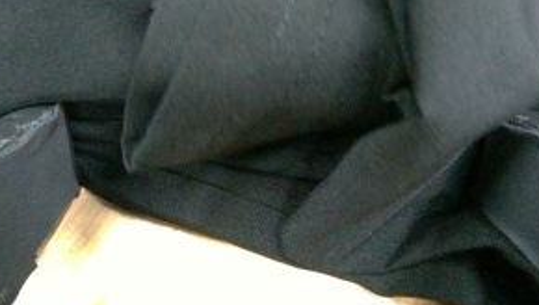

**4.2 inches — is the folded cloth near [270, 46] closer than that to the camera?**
Yep

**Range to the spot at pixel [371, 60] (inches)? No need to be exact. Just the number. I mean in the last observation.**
3

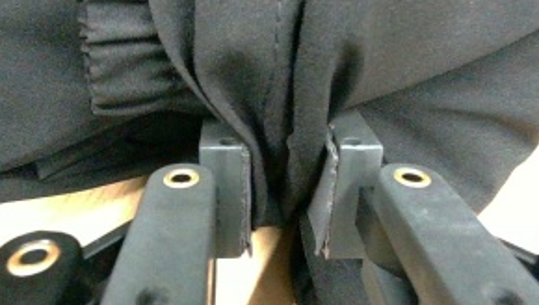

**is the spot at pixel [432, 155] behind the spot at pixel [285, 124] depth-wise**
Yep

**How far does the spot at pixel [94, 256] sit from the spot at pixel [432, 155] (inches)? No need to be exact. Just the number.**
4

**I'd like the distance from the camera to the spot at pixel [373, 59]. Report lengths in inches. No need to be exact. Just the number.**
3

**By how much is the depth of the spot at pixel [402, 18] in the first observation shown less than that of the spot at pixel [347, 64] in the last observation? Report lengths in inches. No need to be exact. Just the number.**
1

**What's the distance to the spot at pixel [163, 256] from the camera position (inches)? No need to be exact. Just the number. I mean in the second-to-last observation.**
3

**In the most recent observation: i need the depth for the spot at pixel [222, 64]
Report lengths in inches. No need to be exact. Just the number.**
3

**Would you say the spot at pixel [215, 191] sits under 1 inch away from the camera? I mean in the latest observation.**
Nope

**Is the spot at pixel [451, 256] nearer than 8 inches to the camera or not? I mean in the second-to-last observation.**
Yep

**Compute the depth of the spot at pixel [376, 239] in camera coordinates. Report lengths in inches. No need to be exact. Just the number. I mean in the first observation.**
3

